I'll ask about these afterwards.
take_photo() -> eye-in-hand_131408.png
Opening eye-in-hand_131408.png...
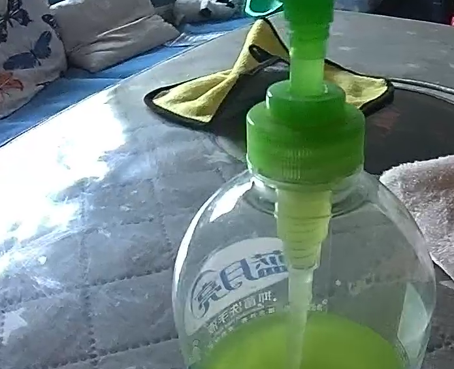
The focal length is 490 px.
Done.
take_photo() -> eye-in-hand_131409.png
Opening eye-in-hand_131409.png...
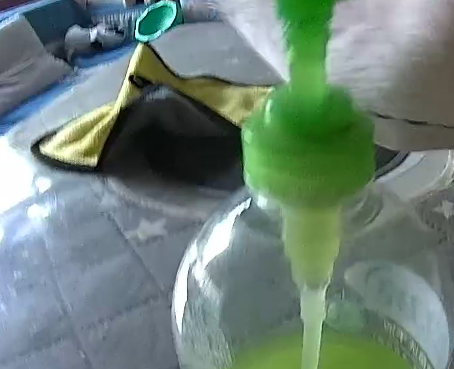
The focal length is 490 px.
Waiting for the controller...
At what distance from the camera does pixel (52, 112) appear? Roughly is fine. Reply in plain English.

The camera sees pixel (52, 112) at a depth of 59 centimeters.

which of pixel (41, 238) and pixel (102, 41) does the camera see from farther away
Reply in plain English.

Between pixel (41, 238) and pixel (102, 41), the one lying at greater depth is pixel (102, 41).

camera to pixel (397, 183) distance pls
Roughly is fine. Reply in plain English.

Relative to the camera, pixel (397, 183) sits at a depth of 34 centimeters.

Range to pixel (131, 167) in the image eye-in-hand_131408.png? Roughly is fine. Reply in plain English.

Along the camera's viewing axis, pixel (131, 167) in the image eye-in-hand_131408.png is 40 centimeters out.

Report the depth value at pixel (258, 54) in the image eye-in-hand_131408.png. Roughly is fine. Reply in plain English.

The distance from the camera to pixel (258, 54) in the image eye-in-hand_131408.png is 53 centimeters.

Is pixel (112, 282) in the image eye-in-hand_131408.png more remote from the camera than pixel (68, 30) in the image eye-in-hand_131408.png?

no

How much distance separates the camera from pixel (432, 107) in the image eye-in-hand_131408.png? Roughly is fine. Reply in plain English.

The distance between the lens and pixel (432, 107) in the image eye-in-hand_131408.png is 49 centimeters.

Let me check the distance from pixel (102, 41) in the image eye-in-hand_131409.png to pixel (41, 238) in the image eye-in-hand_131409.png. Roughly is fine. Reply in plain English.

Measured in 3D, the distance from pixel (102, 41) in the image eye-in-hand_131409.png to pixel (41, 238) in the image eye-in-hand_131409.png is 227 centimeters.

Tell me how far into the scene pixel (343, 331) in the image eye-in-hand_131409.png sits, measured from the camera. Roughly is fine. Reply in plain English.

Along the camera's viewing axis, pixel (343, 331) in the image eye-in-hand_131409.png is 10 centimeters out.

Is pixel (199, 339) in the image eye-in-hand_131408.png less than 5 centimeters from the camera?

no

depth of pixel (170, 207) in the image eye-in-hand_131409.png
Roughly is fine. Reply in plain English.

Looking through the camera, pixel (170, 207) in the image eye-in-hand_131409.png is about 34 centimeters away.

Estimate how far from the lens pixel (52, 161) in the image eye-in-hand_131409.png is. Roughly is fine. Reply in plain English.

The distance between the lens and pixel (52, 161) in the image eye-in-hand_131409.png is 44 centimeters.

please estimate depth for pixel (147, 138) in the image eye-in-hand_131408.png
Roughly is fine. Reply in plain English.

The photo places pixel (147, 138) in the image eye-in-hand_131408.png at a depth of 45 centimeters.

